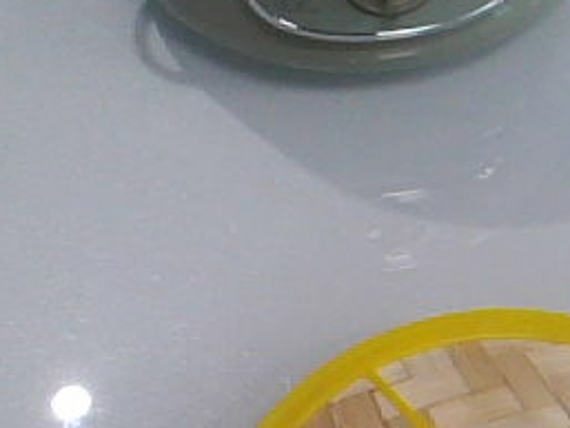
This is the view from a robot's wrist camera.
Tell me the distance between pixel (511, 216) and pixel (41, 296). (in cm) It comes to 20.4 cm.
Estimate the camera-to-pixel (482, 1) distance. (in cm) Its depth is about 46.4 cm.
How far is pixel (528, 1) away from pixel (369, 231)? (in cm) Approximately 12.3 cm.
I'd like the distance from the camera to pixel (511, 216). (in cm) The depth is 47.2 cm.
